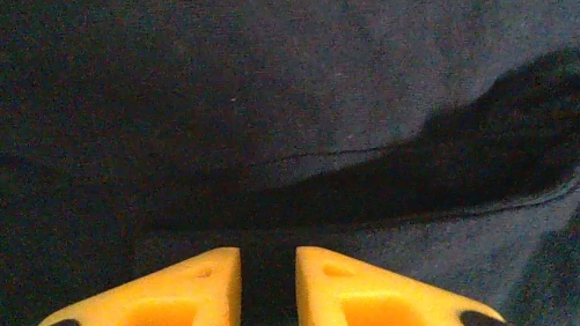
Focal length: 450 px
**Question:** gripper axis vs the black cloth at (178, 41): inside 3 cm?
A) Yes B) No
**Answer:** B

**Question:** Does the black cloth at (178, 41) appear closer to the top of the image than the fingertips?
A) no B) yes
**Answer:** B

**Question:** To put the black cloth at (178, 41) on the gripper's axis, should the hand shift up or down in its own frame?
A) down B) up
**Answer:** B

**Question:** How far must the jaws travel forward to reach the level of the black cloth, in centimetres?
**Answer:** 2.5 cm.

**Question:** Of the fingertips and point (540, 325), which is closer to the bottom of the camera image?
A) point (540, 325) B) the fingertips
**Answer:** A

